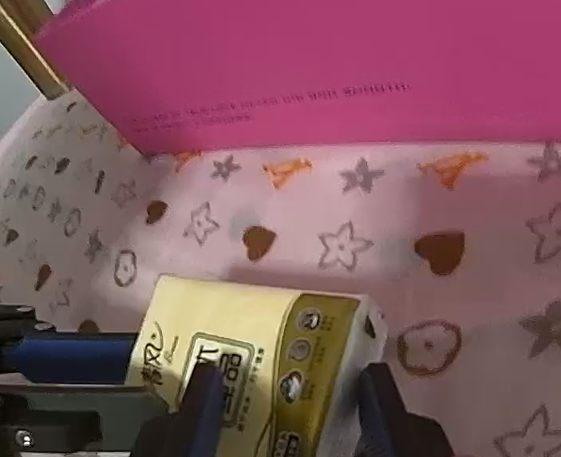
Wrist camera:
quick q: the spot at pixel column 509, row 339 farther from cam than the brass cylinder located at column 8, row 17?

nope

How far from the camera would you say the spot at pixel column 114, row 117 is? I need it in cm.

In this image, the depth of the spot at pixel column 114, row 117 is roughly 28.1 centimeters.

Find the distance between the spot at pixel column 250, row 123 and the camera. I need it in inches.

In this image, the depth of the spot at pixel column 250, row 123 is roughly 9.3 inches.

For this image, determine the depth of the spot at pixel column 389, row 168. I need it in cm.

The range from the camera to the spot at pixel column 389, row 168 is 19.8 centimeters.

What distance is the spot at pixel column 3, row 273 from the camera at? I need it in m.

From the lens, the spot at pixel column 3, row 273 is about 0.304 meters away.

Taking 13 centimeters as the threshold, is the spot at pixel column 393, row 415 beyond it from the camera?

nope

